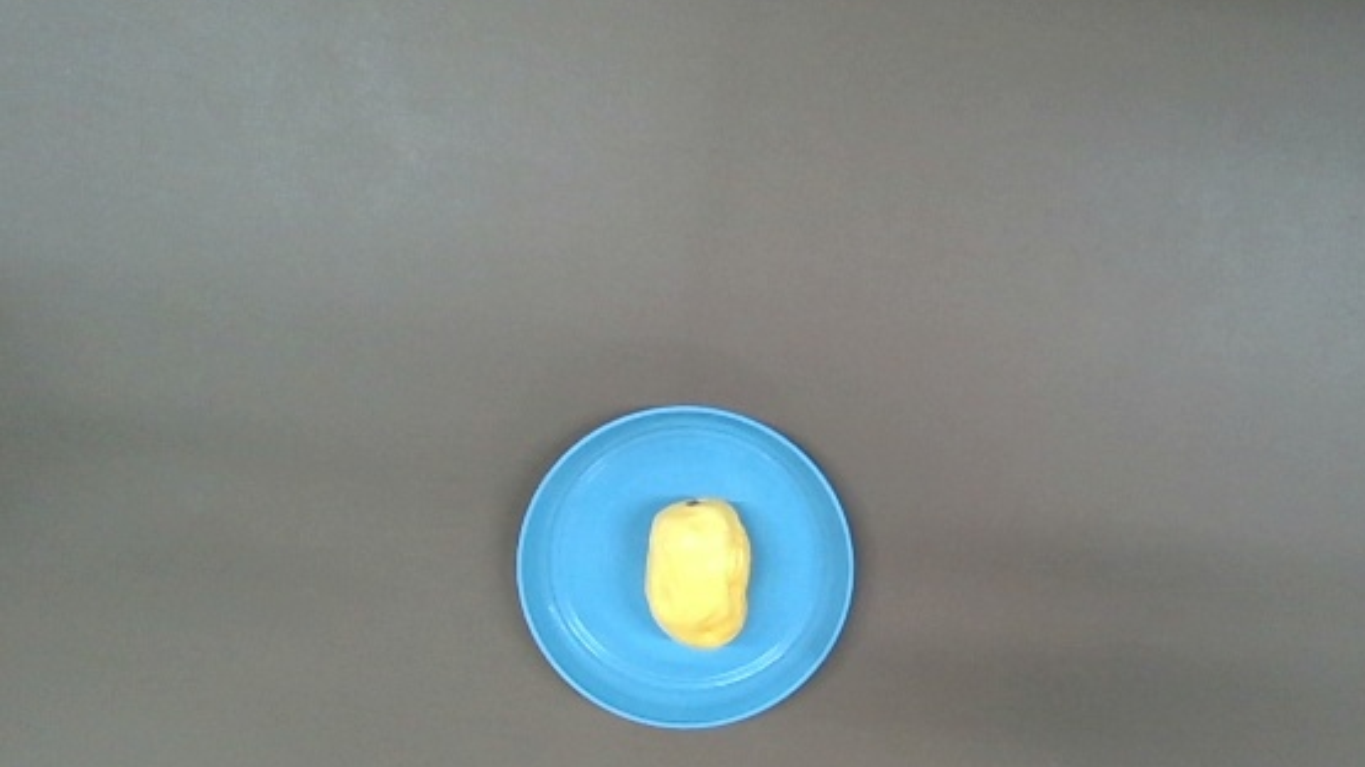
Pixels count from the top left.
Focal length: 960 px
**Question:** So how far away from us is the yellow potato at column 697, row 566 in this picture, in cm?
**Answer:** Depth: 53 cm.

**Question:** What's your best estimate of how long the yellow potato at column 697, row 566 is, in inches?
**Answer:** Estimated 3 in.

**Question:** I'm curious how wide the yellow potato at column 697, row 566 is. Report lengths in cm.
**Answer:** 6 cm

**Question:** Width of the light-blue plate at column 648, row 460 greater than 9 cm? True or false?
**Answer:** True.

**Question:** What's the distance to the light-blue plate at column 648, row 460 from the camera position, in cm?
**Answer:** About 57 cm.

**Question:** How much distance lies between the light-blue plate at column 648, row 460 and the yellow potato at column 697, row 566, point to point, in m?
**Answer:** It comes to 0.08 m.

